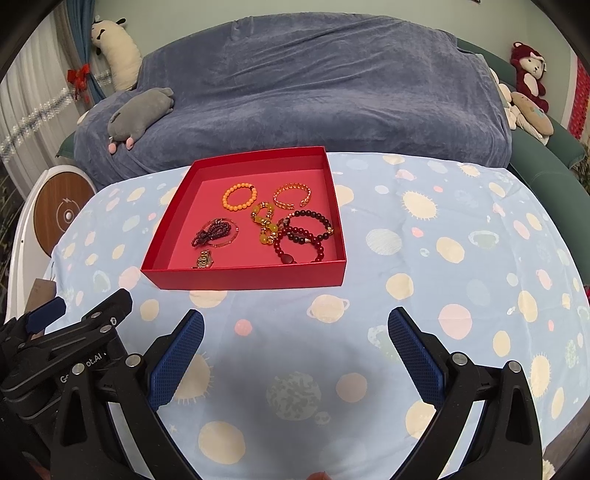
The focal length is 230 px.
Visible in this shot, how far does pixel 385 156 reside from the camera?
16.63 inches

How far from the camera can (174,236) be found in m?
0.315

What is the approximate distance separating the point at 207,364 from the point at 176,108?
1.402 metres

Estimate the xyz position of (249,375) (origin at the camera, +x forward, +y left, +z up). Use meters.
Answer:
(0.200, 0.047, -0.126)

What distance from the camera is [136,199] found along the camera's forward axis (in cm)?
41.6

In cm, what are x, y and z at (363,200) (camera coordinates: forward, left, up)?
(34.2, -10.5, 7.5)

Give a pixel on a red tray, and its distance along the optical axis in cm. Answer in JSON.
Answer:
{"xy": [243, 277], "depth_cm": 23.7}

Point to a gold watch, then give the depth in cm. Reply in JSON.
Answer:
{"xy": [204, 259], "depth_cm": 28.3}

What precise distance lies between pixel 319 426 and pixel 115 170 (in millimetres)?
1260

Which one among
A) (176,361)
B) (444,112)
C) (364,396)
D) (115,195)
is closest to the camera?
(176,361)

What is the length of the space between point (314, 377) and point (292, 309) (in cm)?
7.7

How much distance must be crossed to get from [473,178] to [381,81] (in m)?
0.814

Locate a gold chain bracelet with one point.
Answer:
[292,196]

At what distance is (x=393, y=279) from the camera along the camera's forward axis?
9.94 inches

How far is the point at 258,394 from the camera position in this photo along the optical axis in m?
0.187

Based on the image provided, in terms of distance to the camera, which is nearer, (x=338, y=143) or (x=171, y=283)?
(x=171, y=283)

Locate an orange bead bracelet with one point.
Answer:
(240, 198)

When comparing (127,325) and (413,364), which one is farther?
(127,325)

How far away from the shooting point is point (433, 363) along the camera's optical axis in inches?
2.38

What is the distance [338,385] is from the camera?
0.187 meters

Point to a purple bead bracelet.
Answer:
[216,231]

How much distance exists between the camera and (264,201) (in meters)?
0.356
